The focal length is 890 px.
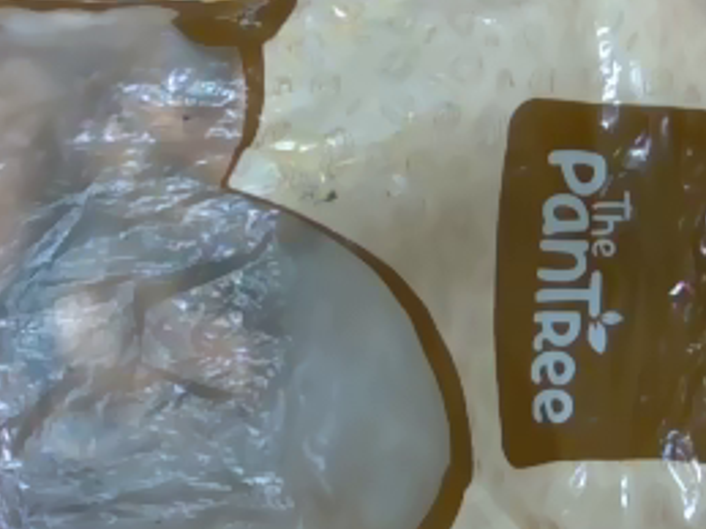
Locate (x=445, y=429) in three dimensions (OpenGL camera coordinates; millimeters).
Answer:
(17, -30, -160)

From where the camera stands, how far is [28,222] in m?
0.153

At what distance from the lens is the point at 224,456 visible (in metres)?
0.157

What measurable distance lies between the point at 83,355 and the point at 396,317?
0.176 ft

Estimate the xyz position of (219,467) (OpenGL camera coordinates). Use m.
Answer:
(-0.023, -0.036, -0.157)

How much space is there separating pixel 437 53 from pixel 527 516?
0.088 metres

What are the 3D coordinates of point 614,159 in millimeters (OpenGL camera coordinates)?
(49, 20, -163)

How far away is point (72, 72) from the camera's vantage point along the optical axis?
157 mm

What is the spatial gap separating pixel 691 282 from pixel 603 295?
0.060 feet

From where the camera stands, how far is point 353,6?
16.1 centimetres

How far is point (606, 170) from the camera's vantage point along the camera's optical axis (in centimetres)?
16.2

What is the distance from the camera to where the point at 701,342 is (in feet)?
0.542

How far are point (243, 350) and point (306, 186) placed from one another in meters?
0.030

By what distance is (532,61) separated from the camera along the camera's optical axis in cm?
16.3

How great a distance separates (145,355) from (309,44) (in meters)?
0.061

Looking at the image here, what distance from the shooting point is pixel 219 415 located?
157 mm

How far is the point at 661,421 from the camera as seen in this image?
0.539 feet

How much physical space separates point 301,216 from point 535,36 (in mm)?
56
